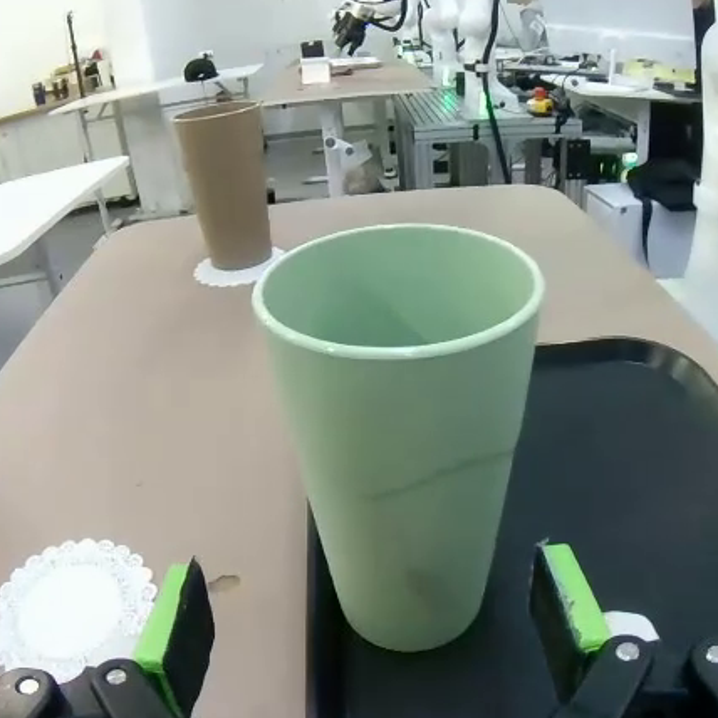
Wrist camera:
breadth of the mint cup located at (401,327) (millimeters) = 70
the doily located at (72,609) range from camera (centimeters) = 27
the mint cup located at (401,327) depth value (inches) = 9
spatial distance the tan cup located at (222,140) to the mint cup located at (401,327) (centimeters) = 36
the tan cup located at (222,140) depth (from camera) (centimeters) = 51
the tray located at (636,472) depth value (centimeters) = 31
